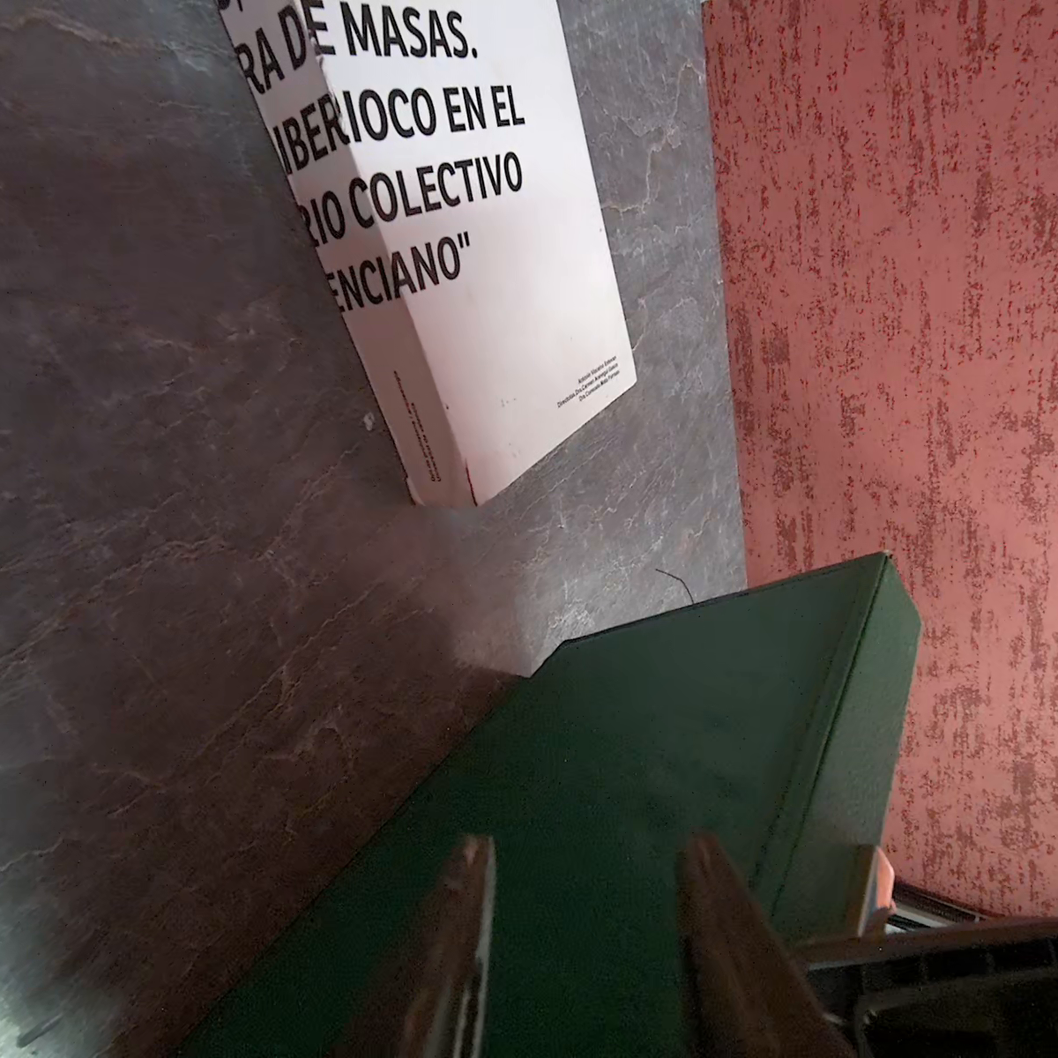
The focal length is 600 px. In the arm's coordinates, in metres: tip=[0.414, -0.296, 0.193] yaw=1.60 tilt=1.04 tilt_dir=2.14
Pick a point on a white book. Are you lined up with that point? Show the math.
White book: at (417, 108)
Going straight down, the gripper lands at: (136, 687)
Offset right in the image ≈ 0.079 m
Offset up in the image ≈ 0.202 m
Image right, in the arm's axes = (cos(yaw), sin(yaw)) = (cos(1.60), sin(1.60)) = (-0.029, 1.000)
Image up, in the arm's axes = (-sin(yaw), cos(yaw)) = (-1.000, -0.029)
Move = offset right × image right + offset up × image up = 0.079 × (-0.029, 1.000) + 0.202 × (-1.000, -0.029) = (-0.204, 0.073) m
Target = tip + move = (0.414, -0.296) + (-0.204, 0.073) = (0.210, -0.223) m
Length of the move = √((-0.204)² + 0.073²) = 0.217 m
Lined up (within 0.02 m)? 0.217 ≥ 0.02, so no
